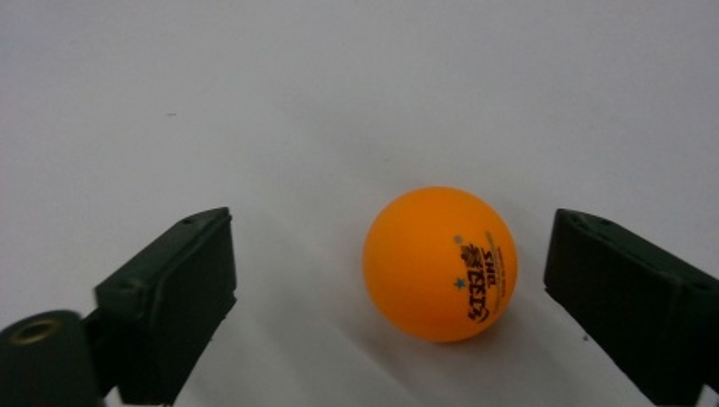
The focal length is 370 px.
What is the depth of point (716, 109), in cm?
14.7
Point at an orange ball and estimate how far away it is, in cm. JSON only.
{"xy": [440, 251], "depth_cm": 8.1}
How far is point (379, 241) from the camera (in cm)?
9.1
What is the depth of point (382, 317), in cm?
10.9
